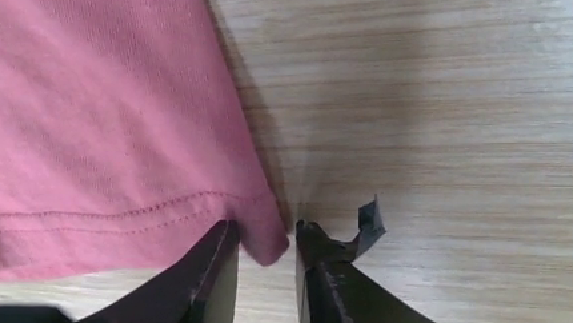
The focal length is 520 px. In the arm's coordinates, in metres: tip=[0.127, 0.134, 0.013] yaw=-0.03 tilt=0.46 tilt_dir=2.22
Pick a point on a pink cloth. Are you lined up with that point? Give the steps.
Pink cloth: pixel (47, 126)
Spot straight below the gripper: (265, 234)
Offset right in the image ≈ -0.064 m
Offset up in the image ≈ 0.027 m
Image right, in the arm's axes = (cos(yaw), sin(yaw)) = (cos(-0.03), sin(-0.03)) = (1.000, -0.030)
Image up, in the arm's axes = (-sin(yaw), cos(yaw)) = (0.030, 1.000)
Move = offset right × image right + offset up × image up = -0.064 × (1.000, -0.030) + 0.027 × (0.030, 1.000) = (-0.063, 0.029) m
Target = tip + move = (0.127, 0.134) + (-0.063, 0.029) = (0.064, 0.163) m
Length of the move = √((-0.063)² + 0.029²) = 0.069 m
Lined up (within 0.02 m)? 0.069 ≥ 0.02, so no
